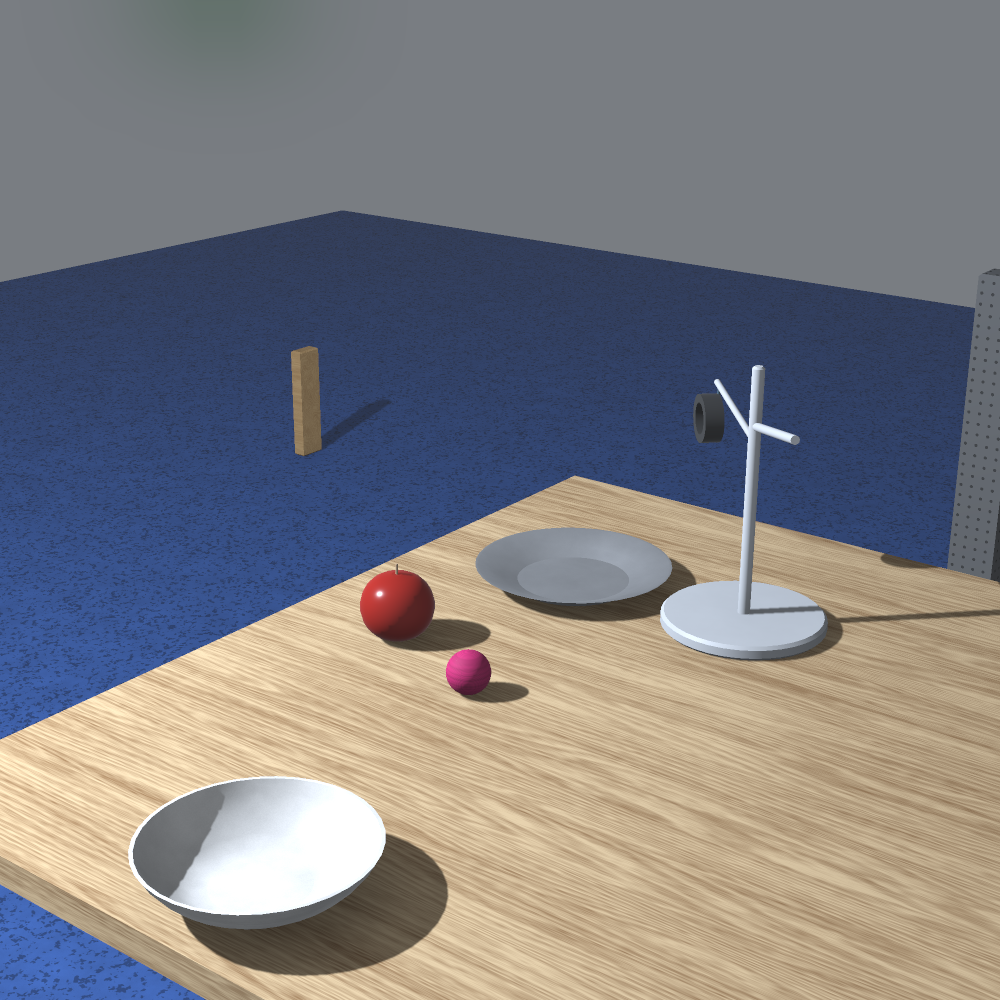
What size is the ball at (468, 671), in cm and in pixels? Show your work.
Physical span ≈ 3.9 cm
Opposite edges: (468, 649), (468, 694)
Span in the image = 694 − 649 = 45 px
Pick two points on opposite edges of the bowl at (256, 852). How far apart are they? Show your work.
Physical span ≈ 17.4 cm
Opposite edges: (131, 868), (385, 836)
Span in the image = √((385 − 131)² + (868 − 836)²) = 256 px
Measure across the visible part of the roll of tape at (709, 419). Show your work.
Physical span ≈ 4.7 cm
Opposite edges: (709, 394), (709, 442)
Span in the image = 442 − 394 = 48 px
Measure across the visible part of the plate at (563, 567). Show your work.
Physical span ≈ 19.7 cm
Opposite edges: (476, 567), (671, 567)
Span in the image = 671 − 476 = 195 px
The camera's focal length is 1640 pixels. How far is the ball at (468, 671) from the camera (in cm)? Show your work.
Depth = focal length × physical span / span in the image = 1640 × 3.9 / 45 = 142.1 cm
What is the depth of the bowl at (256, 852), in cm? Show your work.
Depth = focal length × physical span / span in the image = 1640 × 17.4 / 256 = 111.5 cm
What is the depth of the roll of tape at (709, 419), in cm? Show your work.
Depth = focal length × physical span / span in the image = 1640 × 4.7 / 48 = 160.6 cm
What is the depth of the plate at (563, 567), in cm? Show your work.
Depth = focal length × physical span / span in the image = 1640 × 19.7 / 195 = 165.7 cm
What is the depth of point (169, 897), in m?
1.116
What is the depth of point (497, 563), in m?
1.679
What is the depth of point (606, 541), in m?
1.732
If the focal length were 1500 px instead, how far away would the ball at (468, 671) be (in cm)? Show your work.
Depth = focal length × physical span / span in the image = 1500 × 3.9 / 45 = 130.0 cm
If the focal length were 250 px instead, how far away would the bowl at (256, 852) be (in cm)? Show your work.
Depth = focal length × physical span / span in the image = 250 × 17.4 / 256 = 17.0 cm
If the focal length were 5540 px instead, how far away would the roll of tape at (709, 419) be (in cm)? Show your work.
Depth = focal length × physical span / span in the image = 5540 × 4.7 / 48 = 542.5 cm
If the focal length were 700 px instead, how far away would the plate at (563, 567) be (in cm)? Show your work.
Depth = focal length × physical span / span in the image = 700 × 19.7 / 195 = 70.7 cm
